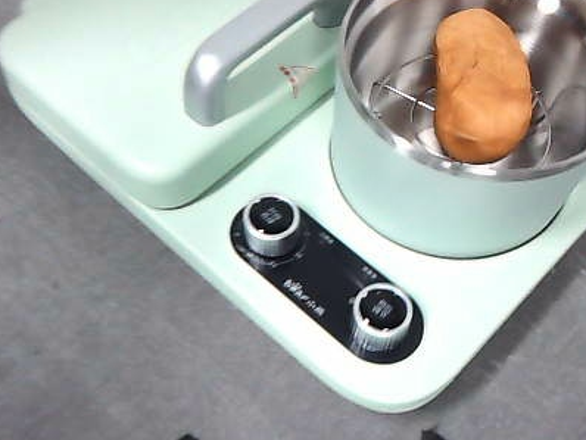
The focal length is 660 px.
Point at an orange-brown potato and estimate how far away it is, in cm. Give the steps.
Position in the image: (482, 81)
Opposite edges: (438, 85), (531, 87)
Size in the image = √((531 - 438)² + (87 - 85)²) = 93 px
Physical size ≈ 4.8 cm
Depth = focal length × physical size / size in the image = 660 × 4.8 / 93 = 34.1 cm
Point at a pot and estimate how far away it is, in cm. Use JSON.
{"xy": [452, 183], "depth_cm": 33.4}
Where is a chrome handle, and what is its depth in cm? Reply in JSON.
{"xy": [252, 36], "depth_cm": 37.2}
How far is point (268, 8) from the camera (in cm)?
38.1
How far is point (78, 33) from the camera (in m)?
0.42
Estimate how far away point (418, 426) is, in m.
0.41
